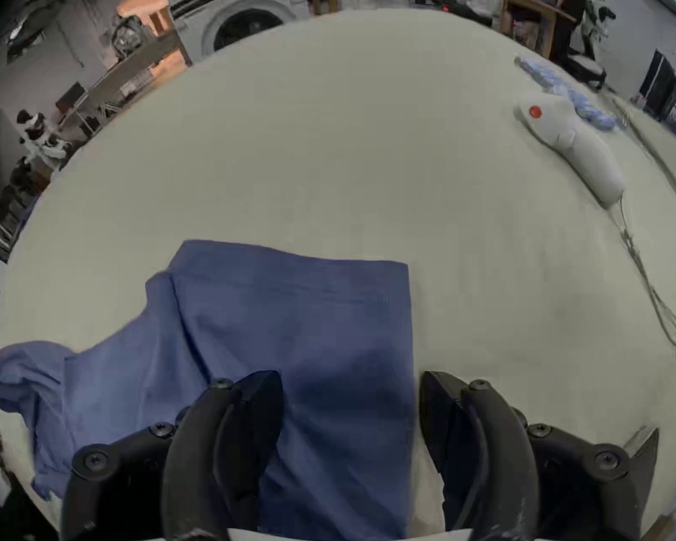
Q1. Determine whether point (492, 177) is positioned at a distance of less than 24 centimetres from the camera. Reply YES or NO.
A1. YES

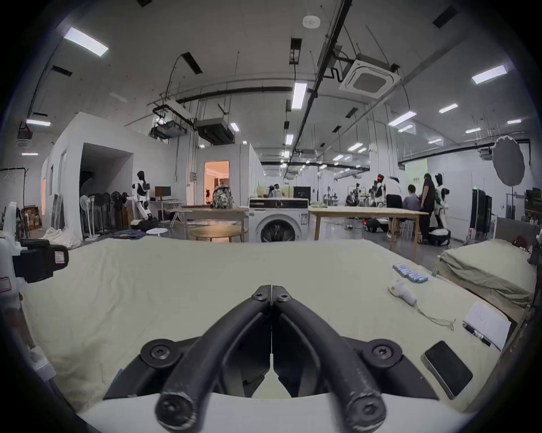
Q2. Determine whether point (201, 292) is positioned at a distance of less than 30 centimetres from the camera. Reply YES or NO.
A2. NO

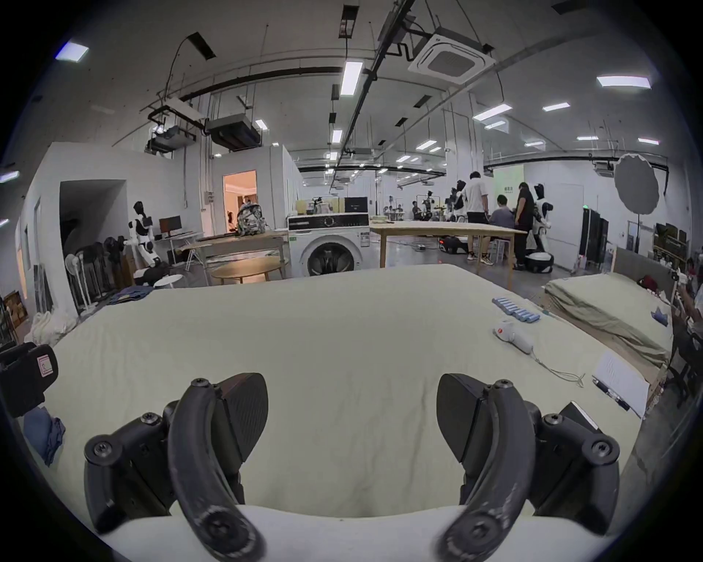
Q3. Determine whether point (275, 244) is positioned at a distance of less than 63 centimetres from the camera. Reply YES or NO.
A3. NO

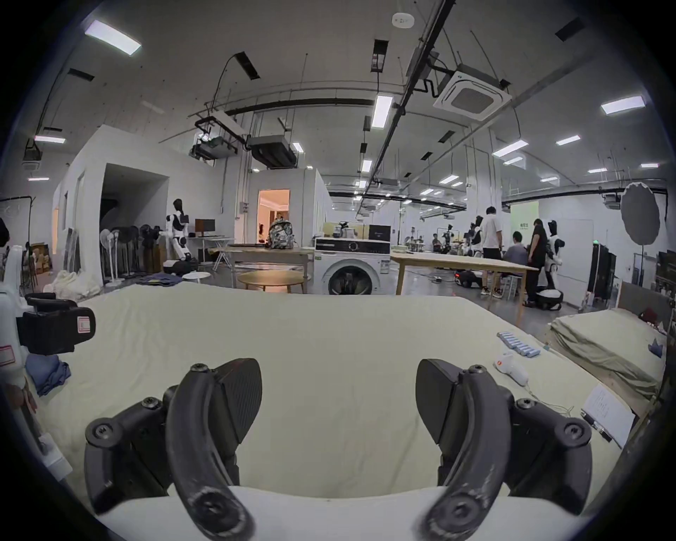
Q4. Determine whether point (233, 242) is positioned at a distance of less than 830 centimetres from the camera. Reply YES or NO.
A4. YES

